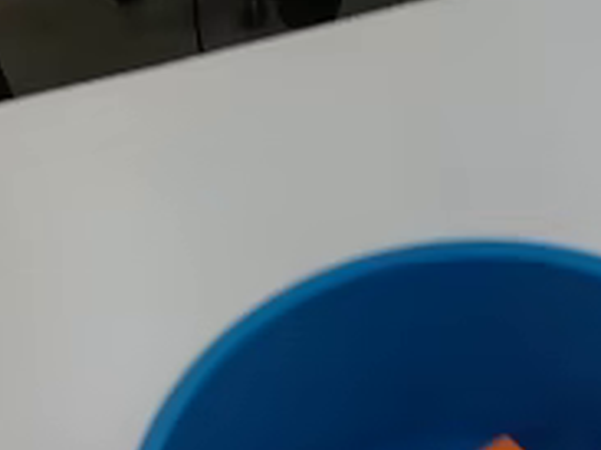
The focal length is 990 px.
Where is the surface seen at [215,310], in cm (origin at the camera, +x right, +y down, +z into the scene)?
(-3.6, 3.6, 42.1)

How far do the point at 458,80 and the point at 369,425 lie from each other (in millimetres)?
226

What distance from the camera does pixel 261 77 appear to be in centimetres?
53.0

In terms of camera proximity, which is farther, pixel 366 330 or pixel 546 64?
pixel 546 64

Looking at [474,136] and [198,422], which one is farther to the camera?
[474,136]

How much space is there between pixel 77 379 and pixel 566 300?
0.210 m

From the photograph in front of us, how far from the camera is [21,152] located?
1.701 ft

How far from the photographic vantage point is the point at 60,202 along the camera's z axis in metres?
0.486

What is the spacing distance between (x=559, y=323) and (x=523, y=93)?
215mm

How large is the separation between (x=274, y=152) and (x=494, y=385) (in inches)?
7.98

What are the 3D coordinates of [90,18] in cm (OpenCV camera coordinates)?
(-48.9, -48.2, 233.6)

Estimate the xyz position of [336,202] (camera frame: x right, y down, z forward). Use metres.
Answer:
(0.016, -0.010, 0.455)

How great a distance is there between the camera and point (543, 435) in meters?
0.327

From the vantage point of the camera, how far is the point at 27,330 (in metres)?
0.430

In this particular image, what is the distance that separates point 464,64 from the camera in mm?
510

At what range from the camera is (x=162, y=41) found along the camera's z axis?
222.4 cm

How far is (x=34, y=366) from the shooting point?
0.414 meters

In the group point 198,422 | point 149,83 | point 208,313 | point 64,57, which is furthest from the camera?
point 64,57

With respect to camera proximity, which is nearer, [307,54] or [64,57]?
[307,54]

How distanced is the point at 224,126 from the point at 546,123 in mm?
155

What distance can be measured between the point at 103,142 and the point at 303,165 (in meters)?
0.111

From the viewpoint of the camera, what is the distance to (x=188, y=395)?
0.878 ft

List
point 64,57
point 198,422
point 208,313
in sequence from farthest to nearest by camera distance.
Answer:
point 64,57 > point 208,313 > point 198,422
